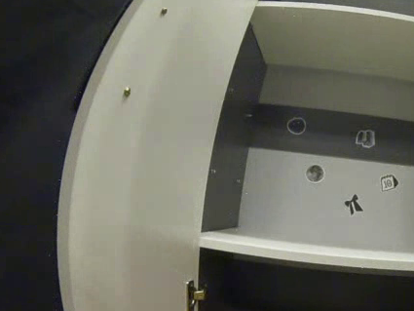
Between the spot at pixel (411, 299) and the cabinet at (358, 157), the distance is 375 millimeters.
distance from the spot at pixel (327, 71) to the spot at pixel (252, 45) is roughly 198 millimeters
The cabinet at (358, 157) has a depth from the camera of 596 millimeters.
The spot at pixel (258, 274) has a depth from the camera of 618 millimeters.
